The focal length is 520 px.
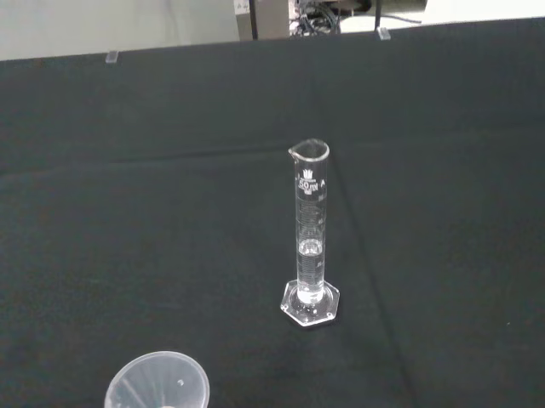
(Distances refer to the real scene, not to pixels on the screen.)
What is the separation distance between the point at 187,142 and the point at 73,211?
186 mm

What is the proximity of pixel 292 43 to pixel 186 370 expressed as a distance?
29.31 inches

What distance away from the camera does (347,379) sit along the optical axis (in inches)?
18.58

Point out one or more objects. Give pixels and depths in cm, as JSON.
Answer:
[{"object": "cylinder", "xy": [311, 256], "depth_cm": 47.1}]

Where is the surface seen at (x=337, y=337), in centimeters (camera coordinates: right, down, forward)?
(6.1, 12.8, 50.4)

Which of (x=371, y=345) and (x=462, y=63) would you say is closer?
(x=371, y=345)

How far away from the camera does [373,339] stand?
501 mm

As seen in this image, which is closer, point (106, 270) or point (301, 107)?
point (106, 270)

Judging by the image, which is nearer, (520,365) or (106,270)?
(520,365)

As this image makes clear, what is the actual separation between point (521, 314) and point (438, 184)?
0.659 ft

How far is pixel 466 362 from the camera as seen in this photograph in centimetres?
48.0

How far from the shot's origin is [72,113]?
0.814m

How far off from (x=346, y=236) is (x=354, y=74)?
37.6 centimetres

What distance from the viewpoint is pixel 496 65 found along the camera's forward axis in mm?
873

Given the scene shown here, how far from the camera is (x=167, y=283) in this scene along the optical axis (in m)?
0.560

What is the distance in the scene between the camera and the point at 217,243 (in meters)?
0.600

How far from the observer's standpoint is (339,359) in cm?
48.6

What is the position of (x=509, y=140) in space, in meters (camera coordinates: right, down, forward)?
(0.323, -0.089, 0.722)
